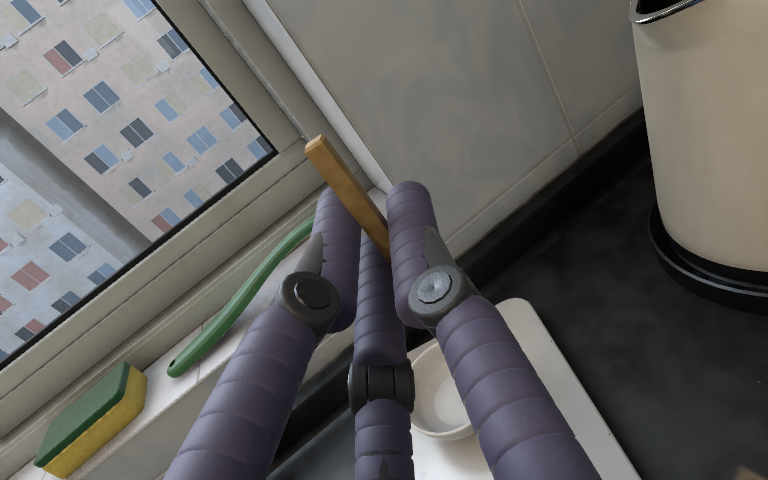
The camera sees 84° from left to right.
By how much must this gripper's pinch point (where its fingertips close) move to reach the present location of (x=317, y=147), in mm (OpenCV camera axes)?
(-14, -22, -22)

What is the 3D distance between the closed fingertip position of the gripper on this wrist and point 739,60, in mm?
216

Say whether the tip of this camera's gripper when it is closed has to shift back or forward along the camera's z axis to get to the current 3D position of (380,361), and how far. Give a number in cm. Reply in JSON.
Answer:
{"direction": "back", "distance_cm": 2.2}

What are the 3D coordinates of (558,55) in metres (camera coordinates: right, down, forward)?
(0.167, -0.176, 0.411)

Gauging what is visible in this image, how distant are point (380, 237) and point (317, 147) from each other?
31mm

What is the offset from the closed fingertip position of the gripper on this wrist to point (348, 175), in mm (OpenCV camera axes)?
(-7, -16, -16)

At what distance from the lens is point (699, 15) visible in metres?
0.208

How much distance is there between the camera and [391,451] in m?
0.098

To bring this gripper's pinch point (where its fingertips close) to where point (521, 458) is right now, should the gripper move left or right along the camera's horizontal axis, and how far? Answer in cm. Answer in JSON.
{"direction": "right", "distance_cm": 2.1}

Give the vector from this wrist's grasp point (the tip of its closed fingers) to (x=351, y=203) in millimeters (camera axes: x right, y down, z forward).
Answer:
(-6, -9, -13)

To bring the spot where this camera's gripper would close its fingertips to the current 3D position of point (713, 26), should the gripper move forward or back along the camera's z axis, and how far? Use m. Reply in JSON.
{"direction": "forward", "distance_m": 0.080}

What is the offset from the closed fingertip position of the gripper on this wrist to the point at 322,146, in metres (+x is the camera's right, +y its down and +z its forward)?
(-0.013, -0.023, -0.022)

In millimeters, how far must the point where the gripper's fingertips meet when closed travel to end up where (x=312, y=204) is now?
373

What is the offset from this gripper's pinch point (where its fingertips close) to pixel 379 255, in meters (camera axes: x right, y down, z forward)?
(0.001, 0.006, 0.002)

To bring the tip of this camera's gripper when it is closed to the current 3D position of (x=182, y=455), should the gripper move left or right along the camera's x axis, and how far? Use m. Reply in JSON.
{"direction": "left", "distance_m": 0.026}

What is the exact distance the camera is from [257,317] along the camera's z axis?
85mm

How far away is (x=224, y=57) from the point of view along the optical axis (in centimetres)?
45.0

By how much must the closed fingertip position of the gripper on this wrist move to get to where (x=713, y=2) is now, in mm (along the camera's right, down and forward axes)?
(158, -111, 73)
